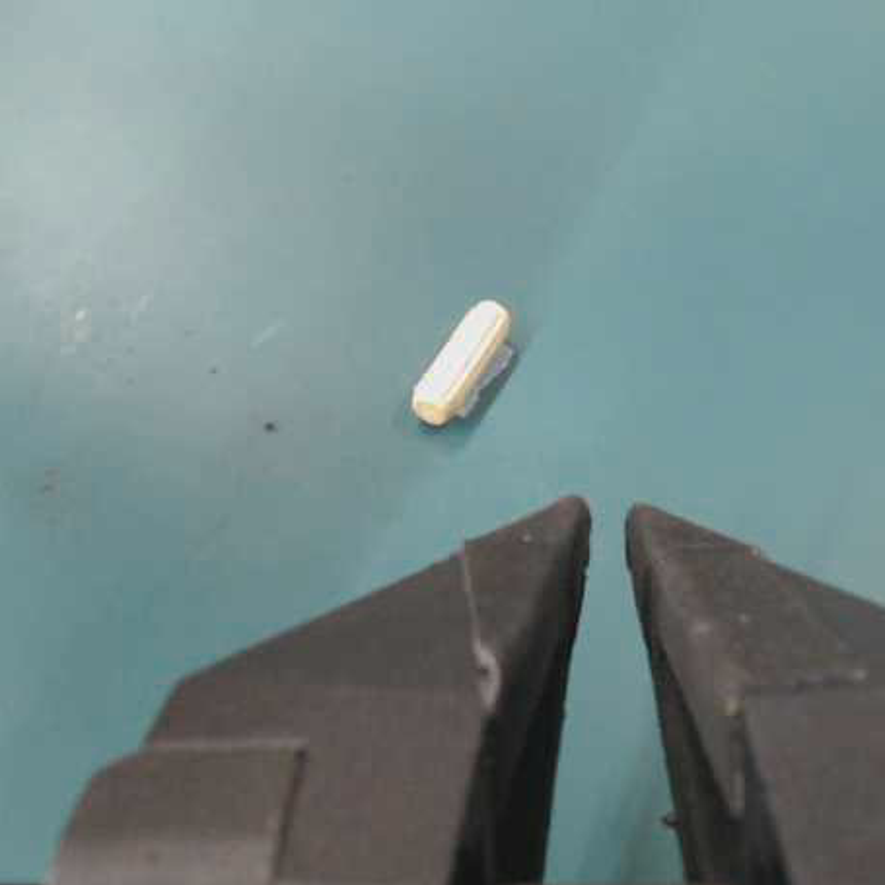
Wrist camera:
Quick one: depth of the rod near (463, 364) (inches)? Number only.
8.3
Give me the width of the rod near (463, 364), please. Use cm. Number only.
1.1
